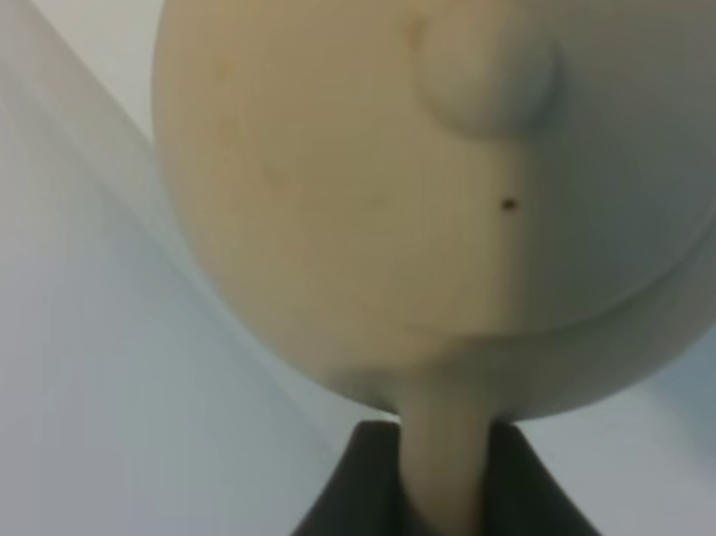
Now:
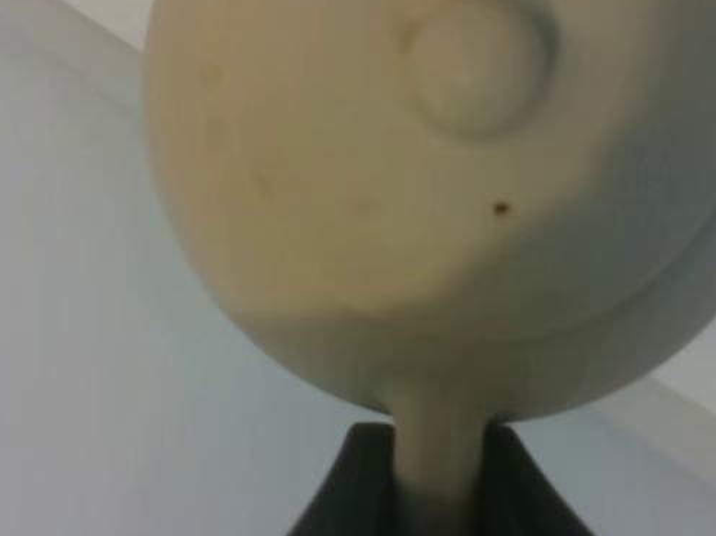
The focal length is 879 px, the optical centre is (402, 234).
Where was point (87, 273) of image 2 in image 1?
out of view
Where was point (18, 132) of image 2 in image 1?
out of view
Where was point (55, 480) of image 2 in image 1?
out of view
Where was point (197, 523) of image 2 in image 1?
out of view
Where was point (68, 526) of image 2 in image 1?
out of view
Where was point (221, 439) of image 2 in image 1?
out of view
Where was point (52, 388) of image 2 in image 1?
out of view
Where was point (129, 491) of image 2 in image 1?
out of view
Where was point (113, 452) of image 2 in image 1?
out of view
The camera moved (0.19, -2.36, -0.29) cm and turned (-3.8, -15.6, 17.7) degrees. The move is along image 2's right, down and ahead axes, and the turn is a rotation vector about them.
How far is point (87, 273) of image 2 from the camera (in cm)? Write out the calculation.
In image 1: out of view, so can't triangulate
Depth ≈ 31.0 cm
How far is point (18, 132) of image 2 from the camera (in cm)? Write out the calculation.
In image 1: out of view, so can't triangulate
Depth ≈ 29.4 cm
